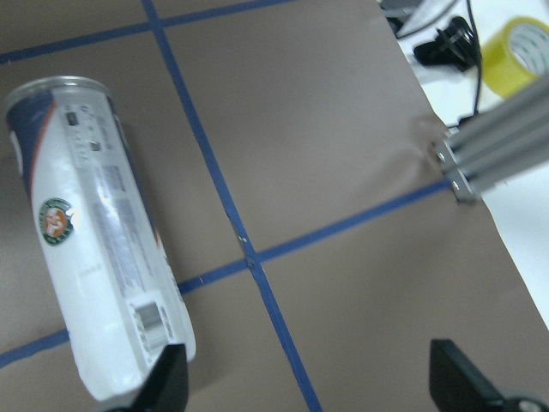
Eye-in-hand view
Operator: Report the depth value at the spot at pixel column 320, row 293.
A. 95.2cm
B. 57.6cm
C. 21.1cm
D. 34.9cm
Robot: D
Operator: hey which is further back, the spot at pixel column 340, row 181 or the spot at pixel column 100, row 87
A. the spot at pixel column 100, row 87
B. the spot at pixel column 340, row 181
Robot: B
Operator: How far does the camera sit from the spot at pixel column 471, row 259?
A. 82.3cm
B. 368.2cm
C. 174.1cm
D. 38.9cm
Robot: D
